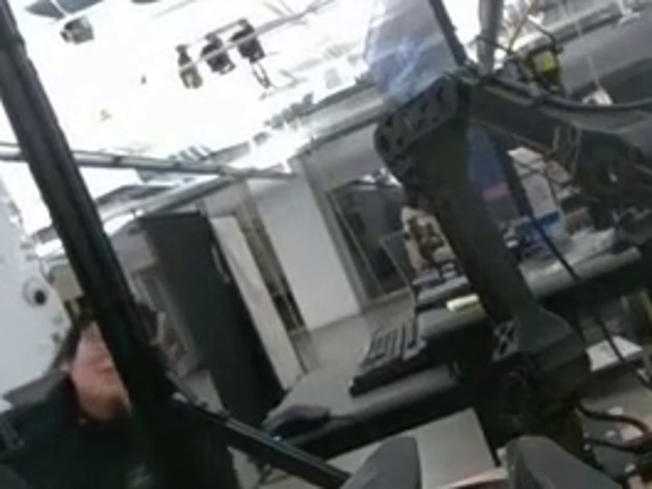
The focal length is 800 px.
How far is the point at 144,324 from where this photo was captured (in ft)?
2.63

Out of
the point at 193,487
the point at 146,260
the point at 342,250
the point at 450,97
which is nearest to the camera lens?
the point at 450,97

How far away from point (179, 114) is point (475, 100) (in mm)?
4259

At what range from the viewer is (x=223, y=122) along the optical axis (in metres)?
4.78

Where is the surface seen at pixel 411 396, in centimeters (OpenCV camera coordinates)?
(13.1, 23.2, 120.4)

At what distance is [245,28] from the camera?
4.75m

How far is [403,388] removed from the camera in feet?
4.04

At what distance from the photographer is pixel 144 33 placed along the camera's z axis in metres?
4.76

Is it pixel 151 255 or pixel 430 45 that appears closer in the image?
pixel 430 45

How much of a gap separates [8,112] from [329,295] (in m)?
3.94

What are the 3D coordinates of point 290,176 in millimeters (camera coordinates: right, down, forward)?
(-196, -383, 4738)

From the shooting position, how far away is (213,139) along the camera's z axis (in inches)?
188.26

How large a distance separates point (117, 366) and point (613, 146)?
0.50 m

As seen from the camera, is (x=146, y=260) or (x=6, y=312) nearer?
(x=6, y=312)

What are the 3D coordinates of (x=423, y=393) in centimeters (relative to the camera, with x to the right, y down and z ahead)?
(14.9, 22.8, 120.0)

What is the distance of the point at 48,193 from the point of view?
2.601 ft

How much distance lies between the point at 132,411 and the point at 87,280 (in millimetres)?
134

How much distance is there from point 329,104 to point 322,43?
346 millimetres

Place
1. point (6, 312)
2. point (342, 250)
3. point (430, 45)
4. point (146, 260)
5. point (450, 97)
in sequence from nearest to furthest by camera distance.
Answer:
point (450, 97) < point (430, 45) < point (6, 312) < point (146, 260) < point (342, 250)

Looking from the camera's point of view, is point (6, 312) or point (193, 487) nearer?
point (193, 487)

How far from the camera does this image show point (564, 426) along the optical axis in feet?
2.41

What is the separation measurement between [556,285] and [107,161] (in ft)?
12.80

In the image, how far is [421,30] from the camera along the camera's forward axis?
1195mm
